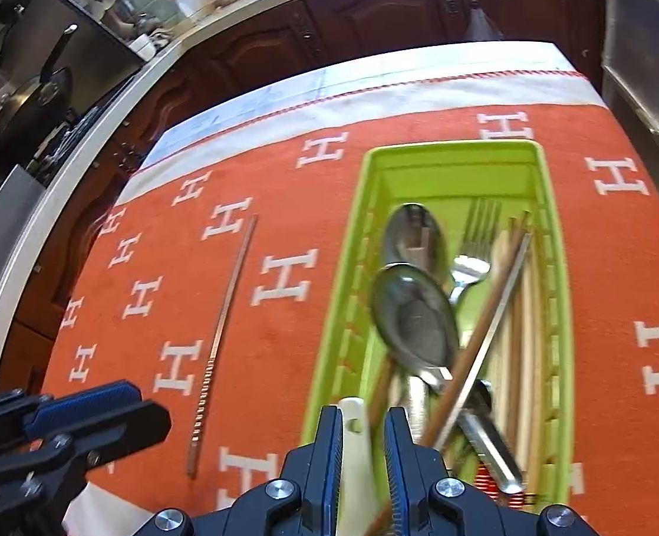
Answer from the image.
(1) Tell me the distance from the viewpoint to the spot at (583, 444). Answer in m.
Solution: I'd estimate 0.135 metres.
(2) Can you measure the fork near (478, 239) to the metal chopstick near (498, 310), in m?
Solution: That's roughly 0.058 metres.
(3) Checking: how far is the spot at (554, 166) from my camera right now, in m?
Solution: It's roughly 0.241 metres from the lens.
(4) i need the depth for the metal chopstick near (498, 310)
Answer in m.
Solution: Close to 0.185 metres.
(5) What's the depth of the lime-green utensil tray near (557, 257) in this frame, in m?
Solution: The depth is 0.153 metres.
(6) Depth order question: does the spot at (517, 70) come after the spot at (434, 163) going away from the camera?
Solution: Yes.
